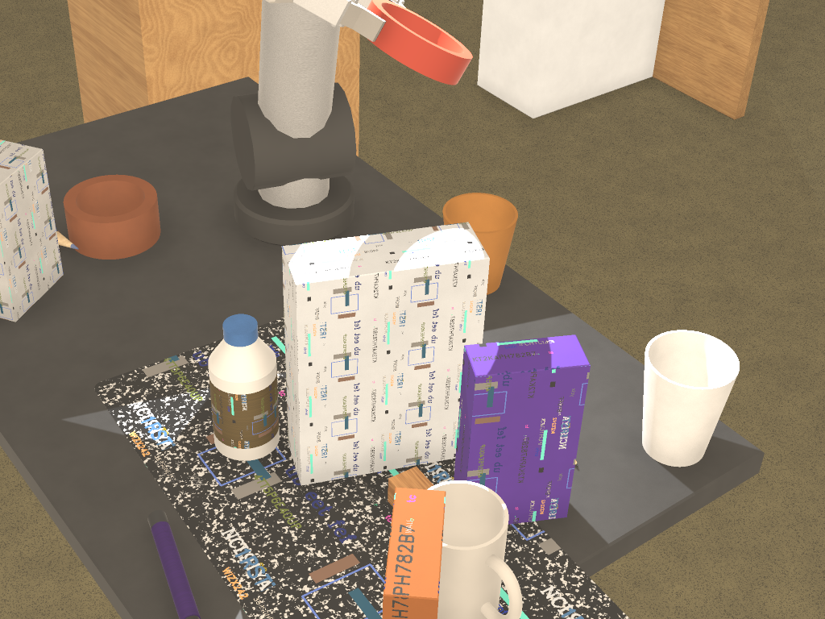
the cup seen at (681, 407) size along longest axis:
12 cm.
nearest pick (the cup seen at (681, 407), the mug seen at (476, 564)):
The mug.
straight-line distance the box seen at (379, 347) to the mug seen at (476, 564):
20 cm.
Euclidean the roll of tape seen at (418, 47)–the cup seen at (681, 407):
39 cm.
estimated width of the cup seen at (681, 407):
7 cm.
